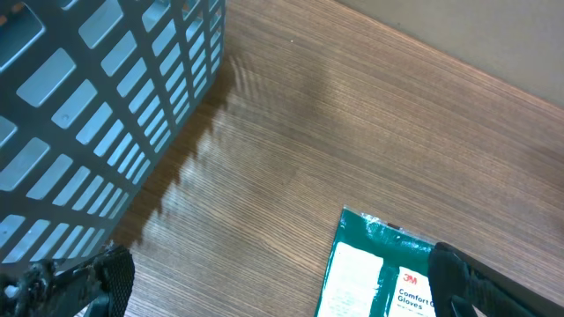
If the centre marker had to be moved to sit on the grey basket at column 110, row 62, should the marker go right or left?
=> Left
Which side of the package would you tap to send it toward the middle of the picture, left or right?
=> Right
